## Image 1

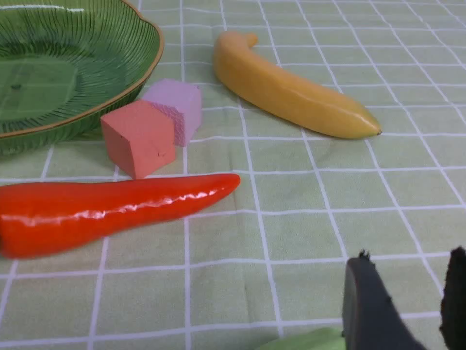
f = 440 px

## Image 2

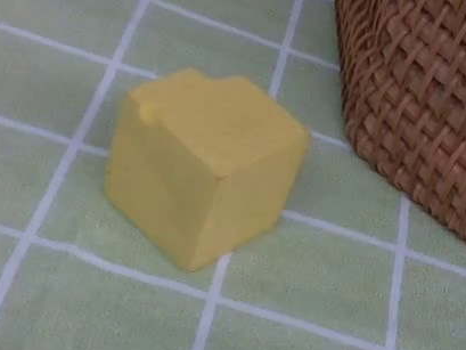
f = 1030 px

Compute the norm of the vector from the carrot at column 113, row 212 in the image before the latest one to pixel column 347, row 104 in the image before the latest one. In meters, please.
0.190 m
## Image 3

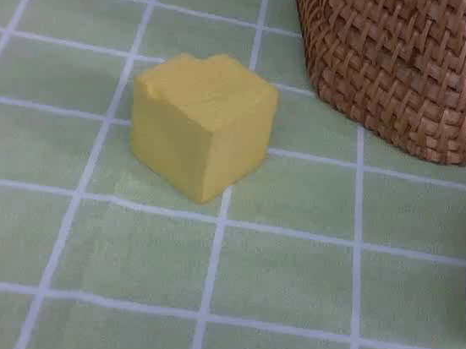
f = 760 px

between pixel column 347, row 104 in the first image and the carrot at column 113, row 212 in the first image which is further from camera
pixel column 347, row 104 in the first image
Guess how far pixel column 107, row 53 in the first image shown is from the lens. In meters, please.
0.413 m
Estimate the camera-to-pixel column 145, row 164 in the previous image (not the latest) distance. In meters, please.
0.263 m
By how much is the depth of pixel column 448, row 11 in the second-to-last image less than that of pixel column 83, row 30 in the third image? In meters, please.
0.046 m
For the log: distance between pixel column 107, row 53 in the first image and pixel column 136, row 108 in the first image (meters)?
0.135 m
